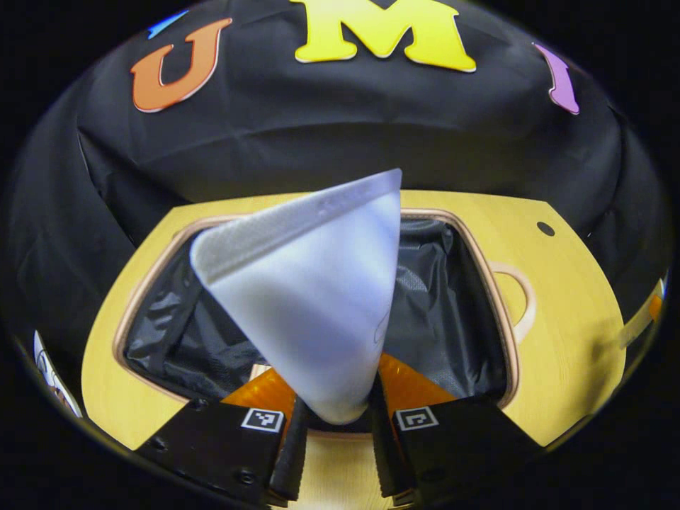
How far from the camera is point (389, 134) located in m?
0.356

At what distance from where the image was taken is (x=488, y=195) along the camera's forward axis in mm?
441

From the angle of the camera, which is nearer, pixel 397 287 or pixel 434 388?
pixel 434 388

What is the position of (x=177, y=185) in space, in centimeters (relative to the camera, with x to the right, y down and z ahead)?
(-41.5, -20.2, 43.8)

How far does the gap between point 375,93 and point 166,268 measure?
479 millimetres

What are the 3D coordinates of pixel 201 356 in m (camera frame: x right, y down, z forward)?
(-0.160, 0.132, 0.198)

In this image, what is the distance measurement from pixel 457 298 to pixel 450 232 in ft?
0.363

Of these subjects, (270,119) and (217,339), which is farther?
(270,119)

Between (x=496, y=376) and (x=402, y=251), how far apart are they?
0.232 meters

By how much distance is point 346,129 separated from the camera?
0.354m

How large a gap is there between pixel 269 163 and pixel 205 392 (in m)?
0.452

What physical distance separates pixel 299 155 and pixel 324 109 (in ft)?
0.387

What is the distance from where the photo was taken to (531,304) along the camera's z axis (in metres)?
0.239

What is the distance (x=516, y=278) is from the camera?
275mm

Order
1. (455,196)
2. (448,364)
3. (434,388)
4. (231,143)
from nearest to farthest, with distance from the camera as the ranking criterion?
(434,388), (448,364), (231,143), (455,196)

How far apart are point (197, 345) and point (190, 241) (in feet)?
0.676

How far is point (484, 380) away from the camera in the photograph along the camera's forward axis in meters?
0.161

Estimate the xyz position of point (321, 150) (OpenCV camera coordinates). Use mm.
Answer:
(-37, -230, 391)

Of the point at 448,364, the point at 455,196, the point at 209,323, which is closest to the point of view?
the point at 448,364

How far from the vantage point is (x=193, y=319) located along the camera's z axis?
235 millimetres

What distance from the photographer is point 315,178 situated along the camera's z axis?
44.4 centimetres

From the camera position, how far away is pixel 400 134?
0.353m

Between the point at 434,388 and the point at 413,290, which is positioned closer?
the point at 434,388
